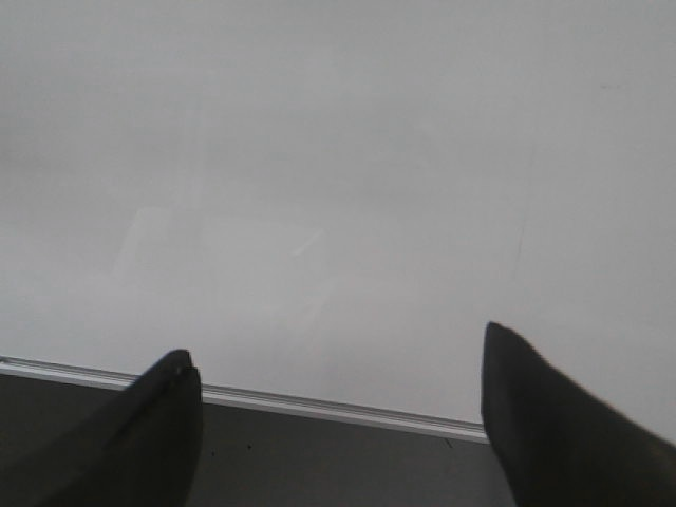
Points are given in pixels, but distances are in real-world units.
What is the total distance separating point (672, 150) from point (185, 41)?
25.2cm

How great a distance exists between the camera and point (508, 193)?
28.6 centimetres

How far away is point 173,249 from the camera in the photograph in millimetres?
330

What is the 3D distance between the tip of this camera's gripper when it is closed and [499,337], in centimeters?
3.5

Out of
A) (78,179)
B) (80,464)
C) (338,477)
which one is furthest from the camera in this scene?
(338,477)

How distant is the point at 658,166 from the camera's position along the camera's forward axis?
270 millimetres

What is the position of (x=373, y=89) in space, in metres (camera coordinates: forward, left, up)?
(0.267, -0.020, 0.078)

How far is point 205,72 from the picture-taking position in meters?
0.272

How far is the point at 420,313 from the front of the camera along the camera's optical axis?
0.332 metres

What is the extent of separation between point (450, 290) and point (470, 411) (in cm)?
10.4

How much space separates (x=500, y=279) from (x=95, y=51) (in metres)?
0.258

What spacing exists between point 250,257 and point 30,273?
0.507 ft

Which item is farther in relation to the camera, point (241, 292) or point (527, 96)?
point (241, 292)

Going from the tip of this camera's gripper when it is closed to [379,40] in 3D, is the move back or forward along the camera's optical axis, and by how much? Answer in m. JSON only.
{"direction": "forward", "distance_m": 0.139}

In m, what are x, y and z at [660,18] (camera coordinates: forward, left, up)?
(0.237, -0.147, 0.101)

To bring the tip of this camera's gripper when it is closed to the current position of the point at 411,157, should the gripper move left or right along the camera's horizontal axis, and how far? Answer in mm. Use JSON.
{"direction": "right", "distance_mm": 39}

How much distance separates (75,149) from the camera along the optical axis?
303mm

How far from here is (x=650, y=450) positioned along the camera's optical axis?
0.235ft

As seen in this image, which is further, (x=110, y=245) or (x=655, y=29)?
(x=110, y=245)

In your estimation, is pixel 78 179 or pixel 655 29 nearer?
pixel 655 29

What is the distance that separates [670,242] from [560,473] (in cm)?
25.8

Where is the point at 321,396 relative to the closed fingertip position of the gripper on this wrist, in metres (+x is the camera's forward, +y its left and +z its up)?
(0.263, 0.013, -0.081)

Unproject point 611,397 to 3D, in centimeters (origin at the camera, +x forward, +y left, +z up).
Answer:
(34.9, -18.4, -10.4)

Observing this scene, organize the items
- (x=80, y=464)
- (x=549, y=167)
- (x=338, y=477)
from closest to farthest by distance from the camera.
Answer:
1. (x=80, y=464)
2. (x=549, y=167)
3. (x=338, y=477)

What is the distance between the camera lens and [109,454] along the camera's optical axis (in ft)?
0.243

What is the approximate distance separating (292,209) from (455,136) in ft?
0.331

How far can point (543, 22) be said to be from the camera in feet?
0.798
